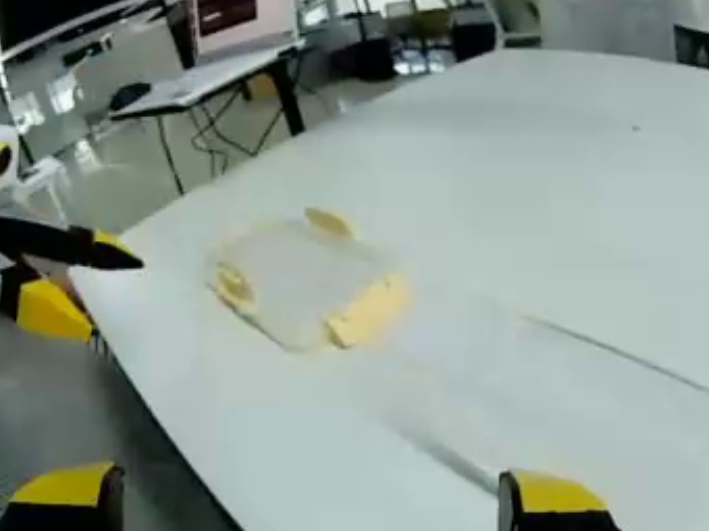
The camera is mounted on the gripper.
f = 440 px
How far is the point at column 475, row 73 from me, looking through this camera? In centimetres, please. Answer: 87.5 cm
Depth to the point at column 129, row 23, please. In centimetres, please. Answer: 427.9 cm
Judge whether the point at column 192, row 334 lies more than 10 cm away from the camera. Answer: Yes
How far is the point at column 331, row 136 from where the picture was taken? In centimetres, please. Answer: 68.1 cm
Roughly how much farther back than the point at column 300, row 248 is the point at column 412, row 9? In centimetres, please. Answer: 421.6 cm
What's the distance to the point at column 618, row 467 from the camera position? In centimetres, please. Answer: 16.6 cm
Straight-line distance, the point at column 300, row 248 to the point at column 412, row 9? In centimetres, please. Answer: 525.1 cm
